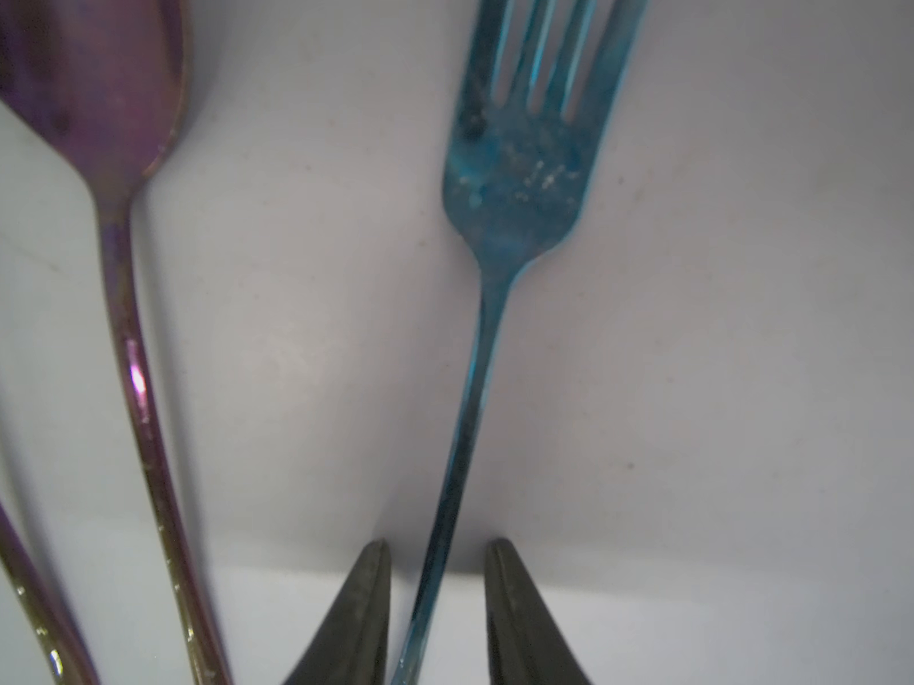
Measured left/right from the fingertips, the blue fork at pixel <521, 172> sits 1.2 cm right.
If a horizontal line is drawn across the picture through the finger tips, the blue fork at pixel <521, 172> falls above it.
